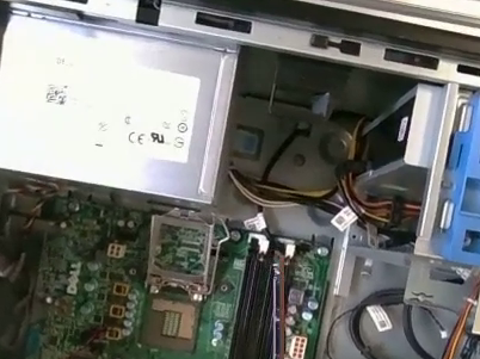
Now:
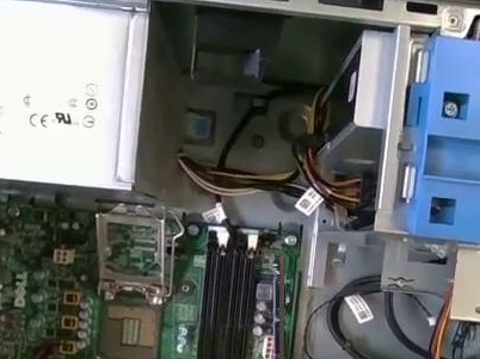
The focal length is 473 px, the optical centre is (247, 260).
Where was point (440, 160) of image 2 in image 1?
[475, 199]
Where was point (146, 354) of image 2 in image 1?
[183, 345]
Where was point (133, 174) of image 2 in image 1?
[212, 190]
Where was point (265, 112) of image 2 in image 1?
[308, 134]
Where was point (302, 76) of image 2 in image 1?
[347, 106]
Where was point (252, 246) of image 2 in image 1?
[289, 254]
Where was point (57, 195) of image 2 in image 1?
[112, 194]
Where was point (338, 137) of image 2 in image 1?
[383, 168]
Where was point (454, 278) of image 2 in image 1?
[477, 299]
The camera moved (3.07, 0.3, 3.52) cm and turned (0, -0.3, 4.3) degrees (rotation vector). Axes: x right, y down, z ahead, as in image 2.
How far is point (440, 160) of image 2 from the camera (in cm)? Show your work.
Match in image 1: (475, 199)
Lens distortion: small
With the camera's turn undone = (475, 199) rotated by (0, 0.3, -4.3) degrees = (473, 182)
Shift in x = 473 − 440 = 33 px
Pixels from centre = 473 − 247 = 226 px
Depth = (focal length × move right − pixels from centre × move ahead) ÷ shift = (473 × 3.07 − 226 × 3.52) ÷ 33 = (1452.11 − 795.52) ÷ 33 = 656.59 ÷ 33 = 19.9 cm
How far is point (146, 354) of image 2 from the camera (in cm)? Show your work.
Match in image 1: (183, 345)
Lens distortion: small
With the camera's turn undone = (183, 345) rotated by (0, 0.3, -4.3) degrees = (192, 349)
Shift in x = 192 − 146 = 46 px
Pixels from centre = 192 − 247 = -55 px
Depth = (focal length × move right − pixels from centre × move ahead) ÷ shift = (473 × 3.07 − (-55) × 3.52) ÷ 46 = (1452.11 − (-193.6)) ÷ 46 = 1645.71 ÷ 46 = 35.8 cm
